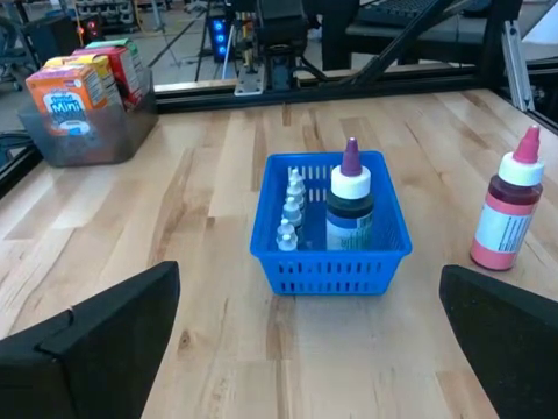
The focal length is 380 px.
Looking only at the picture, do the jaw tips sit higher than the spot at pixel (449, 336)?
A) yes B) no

A

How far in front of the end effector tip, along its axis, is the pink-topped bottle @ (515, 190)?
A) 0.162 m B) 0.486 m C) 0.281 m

A

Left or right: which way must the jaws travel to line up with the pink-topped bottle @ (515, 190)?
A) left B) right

B

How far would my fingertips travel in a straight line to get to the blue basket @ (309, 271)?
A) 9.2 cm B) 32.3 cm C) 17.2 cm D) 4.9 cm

C

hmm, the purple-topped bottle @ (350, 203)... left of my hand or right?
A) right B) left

A

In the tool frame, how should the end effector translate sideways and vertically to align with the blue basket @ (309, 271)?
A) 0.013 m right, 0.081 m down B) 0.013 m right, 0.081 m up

A

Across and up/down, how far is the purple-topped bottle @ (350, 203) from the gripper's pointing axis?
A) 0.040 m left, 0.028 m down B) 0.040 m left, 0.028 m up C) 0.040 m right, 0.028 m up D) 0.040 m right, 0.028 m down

D

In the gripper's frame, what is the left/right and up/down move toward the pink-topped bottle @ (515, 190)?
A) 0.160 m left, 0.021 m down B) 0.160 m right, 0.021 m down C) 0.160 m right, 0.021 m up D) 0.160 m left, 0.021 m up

B

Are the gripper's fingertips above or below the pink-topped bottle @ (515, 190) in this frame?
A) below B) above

A

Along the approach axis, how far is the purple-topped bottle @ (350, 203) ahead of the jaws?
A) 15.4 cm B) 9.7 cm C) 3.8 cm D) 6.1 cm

A

